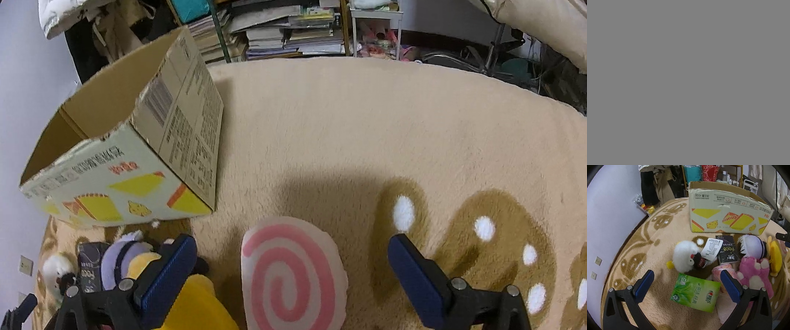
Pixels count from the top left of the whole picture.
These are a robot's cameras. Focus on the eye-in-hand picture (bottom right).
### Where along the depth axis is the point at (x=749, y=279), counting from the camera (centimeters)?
Maybe 10.5 cm.

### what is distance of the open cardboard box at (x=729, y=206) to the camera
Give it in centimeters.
13.0 cm.

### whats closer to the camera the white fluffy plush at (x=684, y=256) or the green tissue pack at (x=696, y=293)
The green tissue pack is closer to the camera.

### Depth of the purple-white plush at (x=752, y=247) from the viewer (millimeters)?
That's 129 mm.

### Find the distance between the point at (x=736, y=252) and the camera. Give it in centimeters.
Estimated at 14.6 cm.

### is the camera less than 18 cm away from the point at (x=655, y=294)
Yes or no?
Yes.

